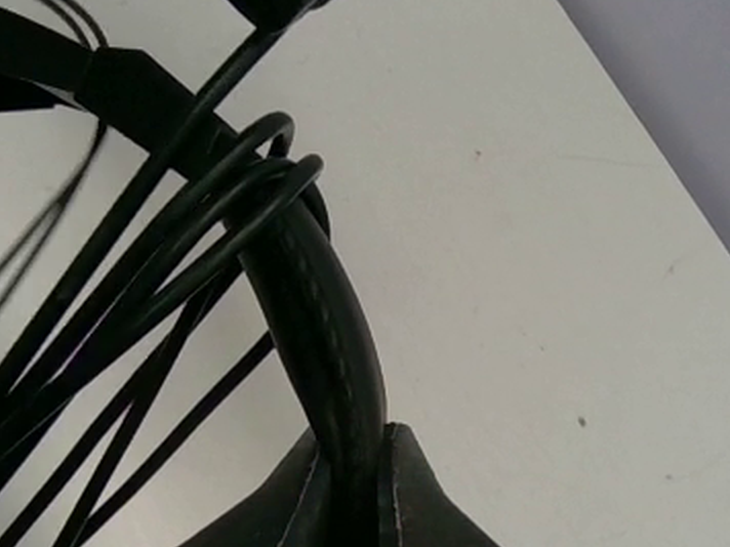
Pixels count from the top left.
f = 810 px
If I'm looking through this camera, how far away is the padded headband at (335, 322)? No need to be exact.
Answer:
12 centimetres
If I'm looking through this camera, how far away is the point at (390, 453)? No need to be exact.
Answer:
12 centimetres
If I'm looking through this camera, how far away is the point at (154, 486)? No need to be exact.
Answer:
42 centimetres
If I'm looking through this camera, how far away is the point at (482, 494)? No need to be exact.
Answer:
48 centimetres
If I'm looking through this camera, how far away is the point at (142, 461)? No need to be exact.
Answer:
42 centimetres
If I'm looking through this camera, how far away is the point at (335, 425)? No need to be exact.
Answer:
12 centimetres
